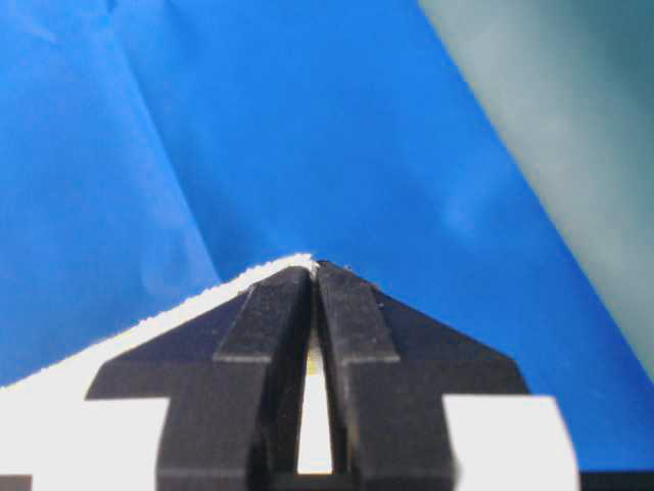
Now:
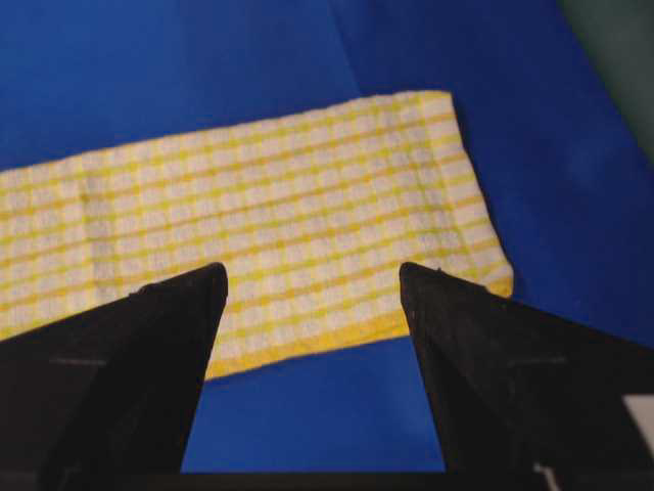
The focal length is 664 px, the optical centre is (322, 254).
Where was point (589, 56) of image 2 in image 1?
[444, 48]
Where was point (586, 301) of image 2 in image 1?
hidden
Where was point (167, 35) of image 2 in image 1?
out of view
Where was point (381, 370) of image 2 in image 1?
out of view
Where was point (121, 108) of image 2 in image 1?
out of view
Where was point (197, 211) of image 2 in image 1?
out of view
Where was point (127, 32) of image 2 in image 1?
out of view
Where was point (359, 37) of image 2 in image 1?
[156, 68]
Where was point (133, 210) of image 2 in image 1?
out of view
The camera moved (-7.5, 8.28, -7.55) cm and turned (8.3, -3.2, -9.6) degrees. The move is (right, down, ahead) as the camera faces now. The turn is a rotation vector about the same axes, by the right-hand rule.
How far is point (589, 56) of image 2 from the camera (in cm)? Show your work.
Same point in image 1: (444, 48)
Lens distortion: small
Without the rotation = (444, 48) rotated by (-8.3, 3.2, 9.6) degrees = (503, 173)
Disparity in y = 173 - 56 = 117 px
Pixels from centre = 173 - 254 = -81 px
Depth = (focal length * move down - pixels from centre * move ahead) / disparity = (664 * 8.28 - (-81) * (-7.55)) / 117 = (5497.92 - 611.55) / 117 = 4886.37 / 117 = 41.8 cm
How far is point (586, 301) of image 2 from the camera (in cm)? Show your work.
Same point in image 1: hidden, so can't triangulate
Estimated depth ≈ 34.2 cm
